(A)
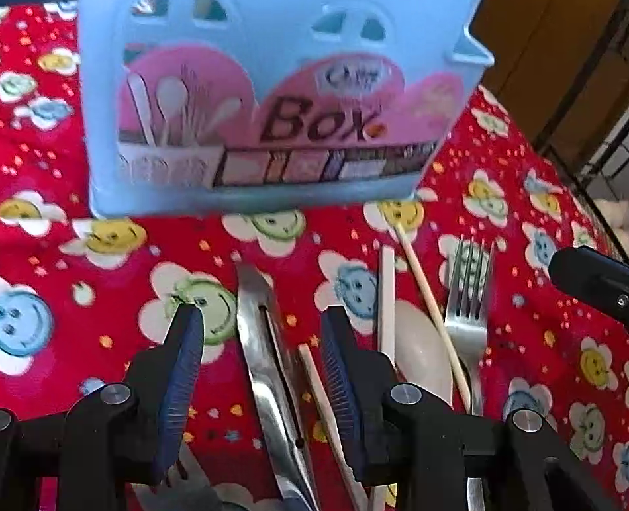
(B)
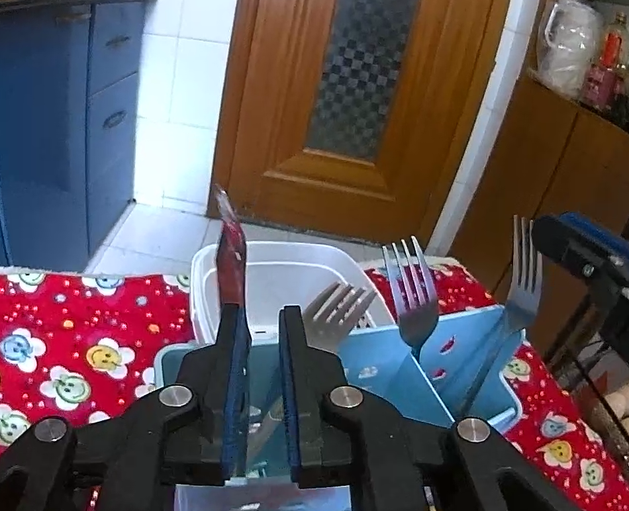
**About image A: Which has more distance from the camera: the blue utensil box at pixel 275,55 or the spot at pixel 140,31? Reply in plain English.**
The blue utensil box at pixel 275,55 sits farther back.

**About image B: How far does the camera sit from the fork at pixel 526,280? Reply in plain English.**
Around 0.203 metres.

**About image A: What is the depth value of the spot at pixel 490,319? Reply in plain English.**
The camera is 0.204 metres from the spot at pixel 490,319.

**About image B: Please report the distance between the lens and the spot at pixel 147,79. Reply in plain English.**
1.175 metres from the camera.

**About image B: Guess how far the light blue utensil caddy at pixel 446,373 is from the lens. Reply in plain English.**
The light blue utensil caddy at pixel 446,373 sits about 0.241 metres away.

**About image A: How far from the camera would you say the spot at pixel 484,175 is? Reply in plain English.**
It's about 0.292 metres away.

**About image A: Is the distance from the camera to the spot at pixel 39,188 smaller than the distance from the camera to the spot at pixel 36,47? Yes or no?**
Yes.

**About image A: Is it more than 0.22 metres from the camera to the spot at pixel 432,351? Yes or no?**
No.

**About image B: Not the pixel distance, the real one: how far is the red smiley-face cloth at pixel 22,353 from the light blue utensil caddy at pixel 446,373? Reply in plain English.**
Roughly 0.305 metres in a straight line.

